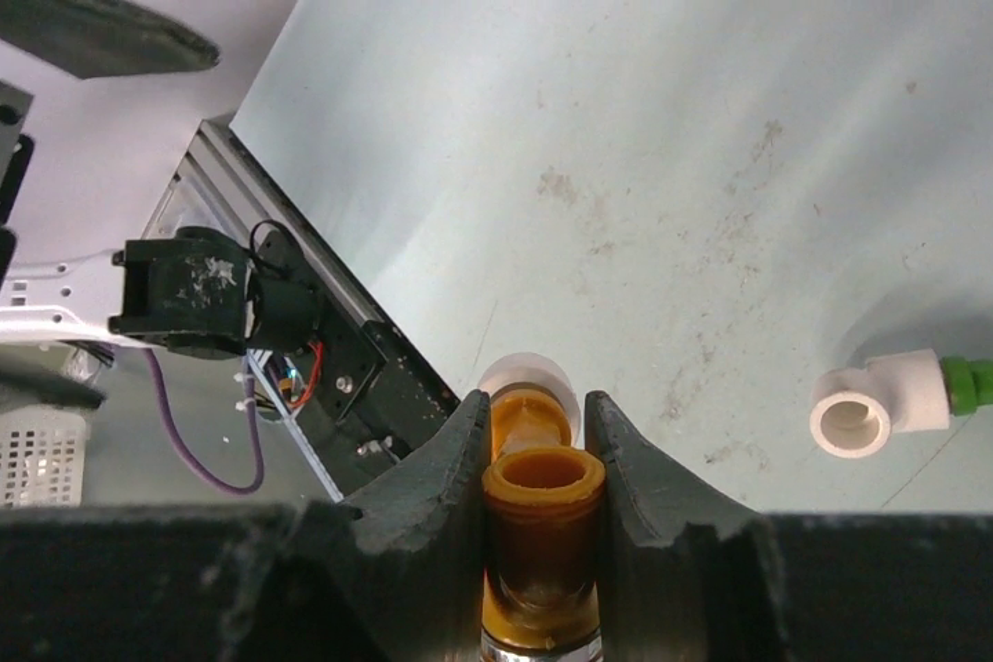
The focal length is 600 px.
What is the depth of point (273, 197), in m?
0.58
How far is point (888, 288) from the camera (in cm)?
30.7
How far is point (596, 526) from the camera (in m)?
0.11
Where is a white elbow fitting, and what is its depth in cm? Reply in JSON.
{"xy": [876, 400], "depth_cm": 26.1}
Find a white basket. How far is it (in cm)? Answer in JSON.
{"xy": [15, 448], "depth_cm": 62.7}
